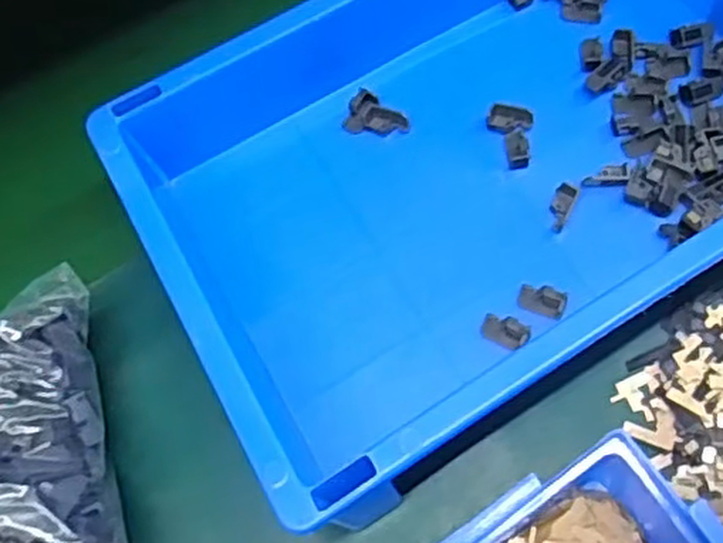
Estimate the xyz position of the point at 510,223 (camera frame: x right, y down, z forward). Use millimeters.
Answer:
(70, -23, 371)

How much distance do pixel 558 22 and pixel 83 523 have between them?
0.320 m

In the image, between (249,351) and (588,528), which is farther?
(249,351)

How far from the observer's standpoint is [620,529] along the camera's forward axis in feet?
1.049

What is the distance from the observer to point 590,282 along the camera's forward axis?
1.150 feet

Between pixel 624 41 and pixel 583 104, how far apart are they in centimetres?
4.5

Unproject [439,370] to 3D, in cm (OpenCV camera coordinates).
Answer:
(3.5, 4.2, 35.2)

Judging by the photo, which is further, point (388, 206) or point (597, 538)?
point (388, 206)

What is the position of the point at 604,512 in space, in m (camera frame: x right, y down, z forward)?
(0.098, 0.097, 0.322)

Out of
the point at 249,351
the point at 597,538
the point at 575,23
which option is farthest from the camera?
the point at 575,23

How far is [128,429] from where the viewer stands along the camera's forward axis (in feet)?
1.244

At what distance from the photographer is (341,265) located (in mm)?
381

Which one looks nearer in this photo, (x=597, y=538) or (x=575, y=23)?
(x=597, y=538)

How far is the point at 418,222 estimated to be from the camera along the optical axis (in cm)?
38.2

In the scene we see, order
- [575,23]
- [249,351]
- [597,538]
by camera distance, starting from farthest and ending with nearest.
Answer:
[575,23] > [249,351] > [597,538]

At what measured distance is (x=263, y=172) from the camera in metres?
0.405

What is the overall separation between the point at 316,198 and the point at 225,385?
121 millimetres

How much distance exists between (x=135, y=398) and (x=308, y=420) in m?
0.086

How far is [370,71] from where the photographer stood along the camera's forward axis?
1.389 feet

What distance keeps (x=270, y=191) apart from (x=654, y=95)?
0.196 metres

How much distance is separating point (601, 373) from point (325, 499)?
0.469 ft

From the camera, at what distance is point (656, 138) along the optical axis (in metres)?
0.372

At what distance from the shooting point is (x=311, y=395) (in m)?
0.357
